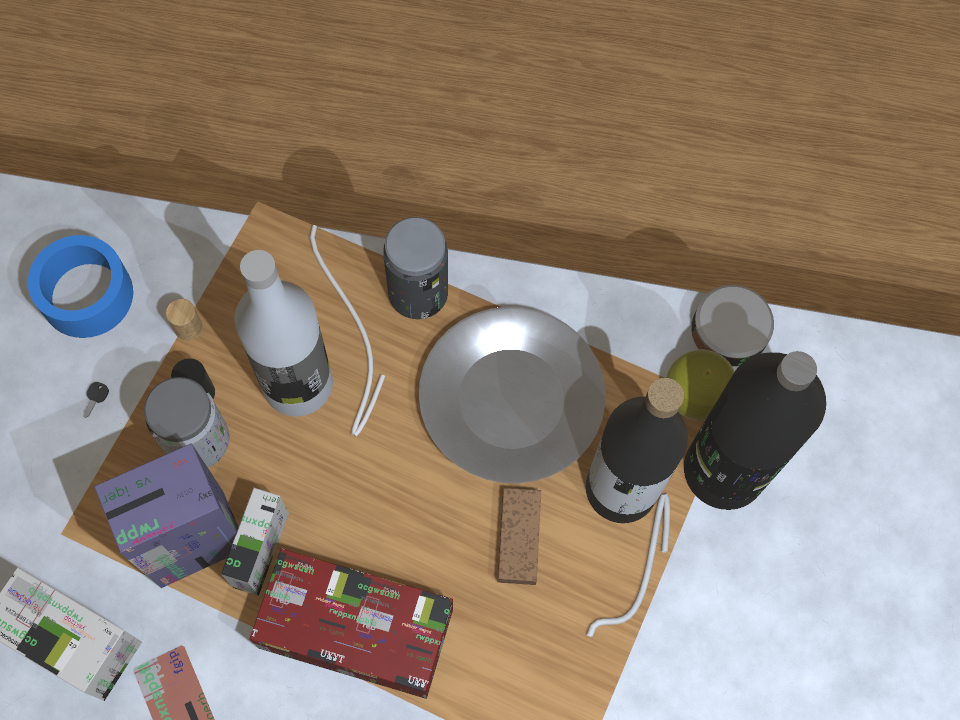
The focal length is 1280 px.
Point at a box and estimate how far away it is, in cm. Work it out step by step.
Position in the image: (352, 623)
Edge pixels: (264, 596), (440, 649)
Apparent size = √((440 - 264)² + (649 - 596)²) = 184 px
Actual size ≈ 17.8 cm
Distance = focal length · actual size / apparent size = 1280 · 17.8 / 184 = 123.8 cm
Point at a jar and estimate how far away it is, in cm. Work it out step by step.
Position in the image: (186, 419)
Edge pixels: (157, 441), (216, 406)
Apparent size = √((216 - 157)² + (441 - 406)²) = 69 px
Actual size ≈ 6.7 cm
Distance = focal length · actual size / apparent size = 1280 · 6.7 / 69 = 124.3 cm
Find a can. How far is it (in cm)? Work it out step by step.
Position in the image: (733, 323)
Edge pixels: (698, 305), (768, 341)
Apparent size = √((768 - 698)² + (341 - 305)²) = 79 px
Actual size ≈ 8.4 cm
Distance = focal length · actual size / apparent size = 1280 · 8.4 / 79 = 136.1 cm
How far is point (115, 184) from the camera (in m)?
2.139
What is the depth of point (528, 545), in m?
1.304
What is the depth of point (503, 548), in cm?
130.2
